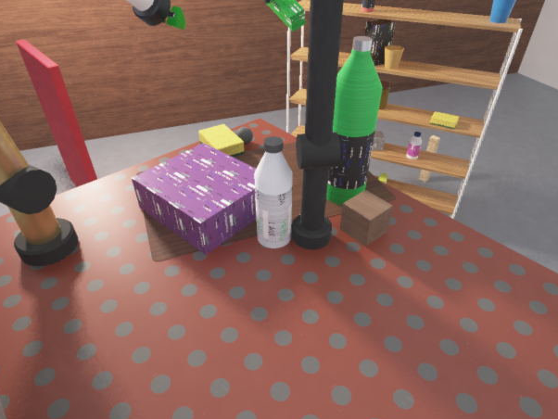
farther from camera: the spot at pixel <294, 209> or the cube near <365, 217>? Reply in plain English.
Measured from the camera, the farther of the spot at pixel <294, 209> and the cube near <365, 217> is the spot at pixel <294, 209>.

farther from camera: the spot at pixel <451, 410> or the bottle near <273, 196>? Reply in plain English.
Measured from the camera, the farther of the spot at pixel <451, 410> and the bottle near <273, 196> is the bottle near <273, 196>.

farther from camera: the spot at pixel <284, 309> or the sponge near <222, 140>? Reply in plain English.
Measured from the camera, the farther of the spot at pixel <284, 309> and the sponge near <222, 140> is the sponge near <222, 140>.

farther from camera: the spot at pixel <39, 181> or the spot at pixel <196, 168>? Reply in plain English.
Measured from the camera, the farther of the spot at pixel <39, 181> and the spot at pixel <196, 168> is the spot at pixel <196, 168>.

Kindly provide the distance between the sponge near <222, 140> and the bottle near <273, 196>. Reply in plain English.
The 3D distance between the sponge near <222, 140> and the bottle near <273, 196> comes to 36.7 centimetres.

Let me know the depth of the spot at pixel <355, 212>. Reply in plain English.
The distance between the camera and the spot at pixel <355, 212> comes out to 68.8 centimetres.

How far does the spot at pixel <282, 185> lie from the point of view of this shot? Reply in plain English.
The spot at pixel <282, 185> is at a depth of 62.0 centimetres.

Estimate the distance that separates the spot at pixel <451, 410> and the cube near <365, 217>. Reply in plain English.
The estimated distance from the cube near <365, 217> to the spot at pixel <451, 410> is 30.7 centimetres.

